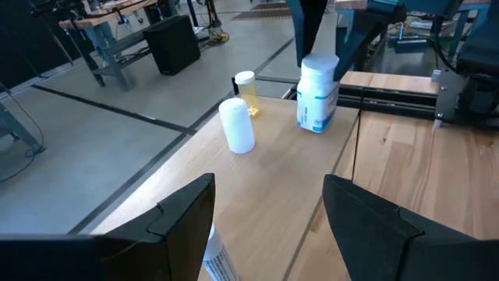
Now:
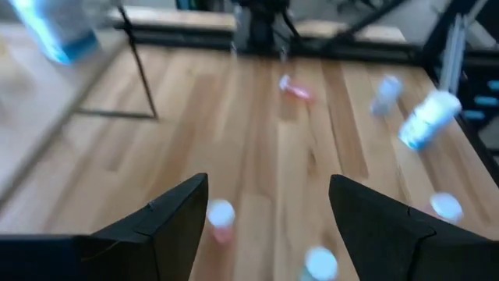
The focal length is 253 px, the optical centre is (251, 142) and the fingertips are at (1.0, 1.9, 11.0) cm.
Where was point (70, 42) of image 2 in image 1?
[327, 117]
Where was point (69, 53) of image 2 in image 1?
[323, 125]
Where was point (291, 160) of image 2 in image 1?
out of view
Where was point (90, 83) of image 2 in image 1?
[340, 152]
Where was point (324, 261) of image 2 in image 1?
out of view
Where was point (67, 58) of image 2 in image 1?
[321, 129]
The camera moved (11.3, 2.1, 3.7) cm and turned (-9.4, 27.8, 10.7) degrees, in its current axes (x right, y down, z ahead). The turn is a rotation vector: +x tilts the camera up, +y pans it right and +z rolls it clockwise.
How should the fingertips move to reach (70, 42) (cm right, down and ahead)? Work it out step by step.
Match in image 1: (327, 117)
Lens distortion: small
Without the rotation = (327, 117) rotated by (9.4, -27.8, -10.7) degrees = (192, 72)
Disparity in x = 192 - 70 = 122 px
Pixels from centre = 192 - 251 = -59 px
Depth = (focal length · move right - pixels from centre · move ahead) / disparity = (253 · 11.3 - (-59) · 3.7) / 122 = (2858.9 - (-218.3)) / 122 = 3077.2 / 122 = 25.2 cm
Right of the camera ≈ -18.2 cm
Down from the camera ≈ -10.1 cm
Offset = (right, down, depth) - fingertips = (-18.2, -10.1, 25.2) - (1.0, 1.9, 11.0) = (-19.2, -12.0, 14.2) cm
If I closed now, would that point be between the fingertips? no
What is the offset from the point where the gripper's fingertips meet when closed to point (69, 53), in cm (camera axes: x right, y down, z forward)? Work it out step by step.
Match in image 1: (323, 125)
Lens distortion: small
Without the rotation = (323, 125) rotated by (9.4, -27.8, -10.7) degrees = (190, 81)
Disparity in x = 190 - 69 = 121 px
Pixels from centre = 190 - 251 = -61 px
Depth = (focal length · move right - pixels from centre · move ahead) / disparity = (253 · 11.3 - (-61) · 3.7) / 121 = (2858.9 - (-225.7)) / 121 = 3084.6 / 121 = 25.5 cm
Right of the camera ≈ -18.5 cm
Down from the camera ≈ -9.1 cm
Offset = (right, down, depth) - fingertips = (-18.5, -9.1, 25.5) - (1.0, 1.9, 11.0) = (-19.5, -11.0, 14.5) cm
If I closed now, would that point be between the fingertips? no
